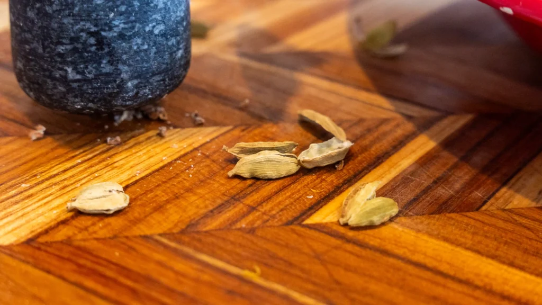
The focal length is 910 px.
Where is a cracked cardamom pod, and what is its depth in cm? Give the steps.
Position in the image: (260, 147)
Edges: (223, 150), (297, 145)
Apparent span = √((297 - 223)² + (150 - 145)²) = 74 px
Physical span ≈ 1.6 cm
Distance = focal length · physical span / apparent span = 910 · 1.6 / 74 = 19.7 cm
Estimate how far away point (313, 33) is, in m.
0.269
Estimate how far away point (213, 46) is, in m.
0.255
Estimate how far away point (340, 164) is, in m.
0.197
